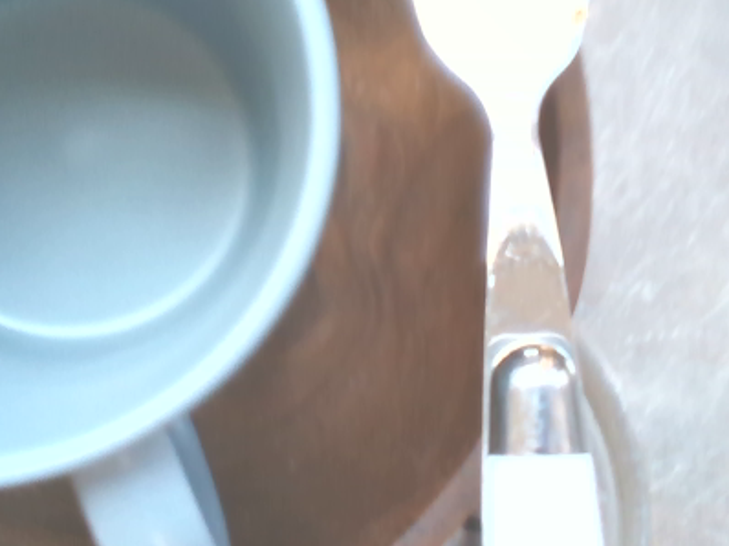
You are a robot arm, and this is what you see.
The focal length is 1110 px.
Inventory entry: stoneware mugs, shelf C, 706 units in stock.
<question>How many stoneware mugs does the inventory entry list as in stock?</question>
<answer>706 units</answer>
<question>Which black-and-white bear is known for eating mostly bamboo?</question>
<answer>The giant panda</answer>
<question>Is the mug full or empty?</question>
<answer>The mug is empty.</answer>
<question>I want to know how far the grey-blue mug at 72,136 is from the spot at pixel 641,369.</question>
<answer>around 113mm</answer>
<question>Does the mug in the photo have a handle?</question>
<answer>Yes, it does</answer>
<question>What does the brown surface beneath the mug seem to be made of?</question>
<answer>Wood</answer>
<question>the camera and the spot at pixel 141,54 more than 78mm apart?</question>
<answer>yes</answer>
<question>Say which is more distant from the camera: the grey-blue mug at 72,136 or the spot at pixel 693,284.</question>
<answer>the spot at pixel 693,284</answer>
